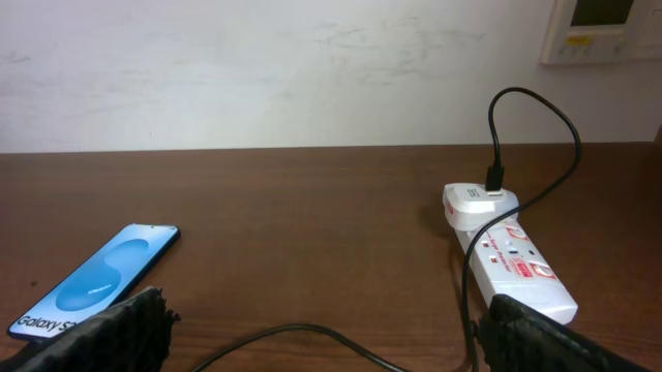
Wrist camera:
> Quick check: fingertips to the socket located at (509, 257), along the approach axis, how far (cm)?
18.6
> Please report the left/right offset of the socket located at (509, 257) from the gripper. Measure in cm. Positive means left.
-16.9
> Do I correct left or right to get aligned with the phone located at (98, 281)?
left
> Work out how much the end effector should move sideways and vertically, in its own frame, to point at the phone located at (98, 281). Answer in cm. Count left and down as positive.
22.9, 15.4
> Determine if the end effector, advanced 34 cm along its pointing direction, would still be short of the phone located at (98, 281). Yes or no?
no
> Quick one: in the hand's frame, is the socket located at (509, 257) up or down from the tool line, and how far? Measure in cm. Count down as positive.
12.1
